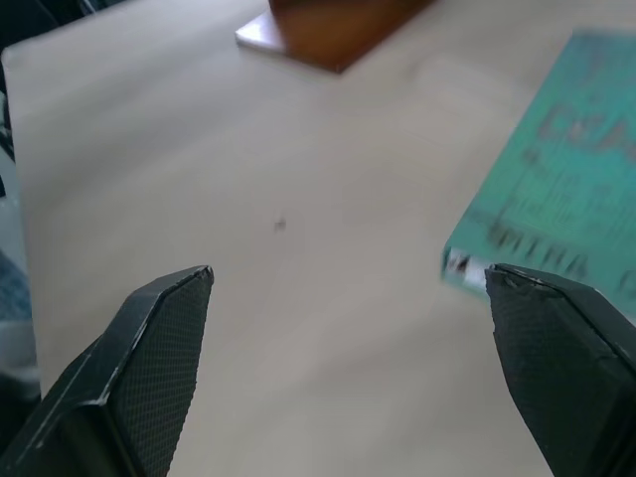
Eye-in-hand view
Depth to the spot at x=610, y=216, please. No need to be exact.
20cm
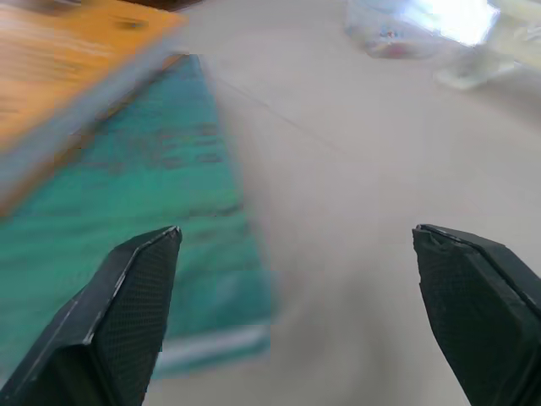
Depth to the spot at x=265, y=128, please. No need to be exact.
27cm
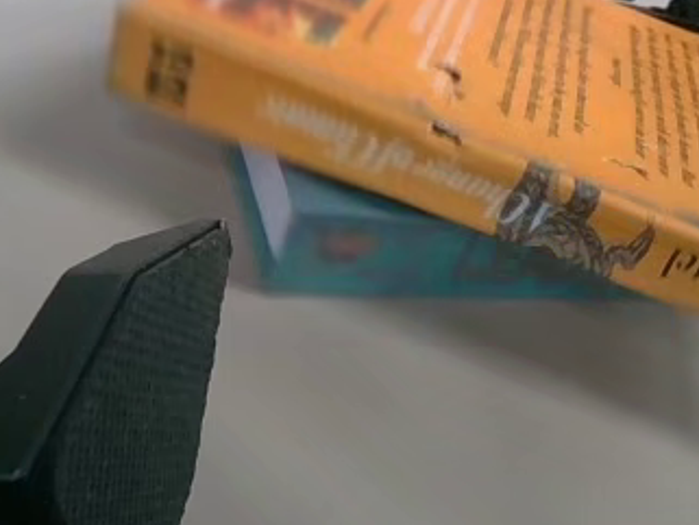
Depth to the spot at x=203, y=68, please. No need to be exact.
22cm
